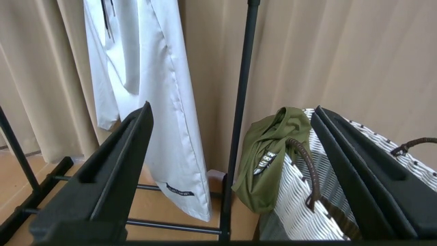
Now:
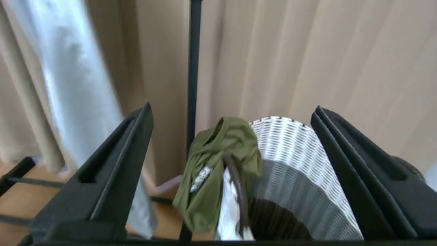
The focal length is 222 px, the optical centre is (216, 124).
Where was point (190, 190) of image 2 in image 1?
[254, 173]
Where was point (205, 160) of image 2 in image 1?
[267, 147]
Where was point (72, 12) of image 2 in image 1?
[168, 19]
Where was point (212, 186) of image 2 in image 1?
[276, 169]
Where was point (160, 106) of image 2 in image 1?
[197, 105]
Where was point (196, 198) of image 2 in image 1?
[262, 179]
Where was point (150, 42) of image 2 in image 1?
[194, 45]
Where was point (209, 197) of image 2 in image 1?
[273, 178]
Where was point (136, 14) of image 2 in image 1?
[184, 19]
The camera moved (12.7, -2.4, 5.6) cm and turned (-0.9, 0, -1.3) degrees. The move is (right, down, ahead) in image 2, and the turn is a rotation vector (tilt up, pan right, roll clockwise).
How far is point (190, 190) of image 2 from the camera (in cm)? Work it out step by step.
In image 1: (254, 173)
Lens distortion: small
Corrected for the turn = (254, 173) rotated by (0.9, 0, 1.3) degrees = (253, 170)
Shift in x = 253 − 190 = 63 px
Pixels from centre = 253 − 216 = 37 px
Depth = (focal length × move right − pixels from centre × move ahead) ÷ shift = (222 × 12.7 − 37 × 5.6) ÷ 63 = (2819.4 − 207.2) ÷ 63 = 2612.2 ÷ 63 = 41.5 cm
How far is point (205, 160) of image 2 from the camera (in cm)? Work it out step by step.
In image 1: (267, 147)
Lens distortion: small
Corrected for the turn = (267, 147) rotated by (0.9, 0, 1.3) degrees = (266, 145)
Shift in x = 266 − 205 = 61 px
Pixels from centre = 266 − 216 = 50 px
Depth = (focal length × move right − pixels from centre × move ahead) ÷ shift = (222 × 12.7 − 50 × 5.6) ÷ 61 = (2819.4 − 280) ÷ 61 = 2539.4 ÷ 61 = 41.6 cm
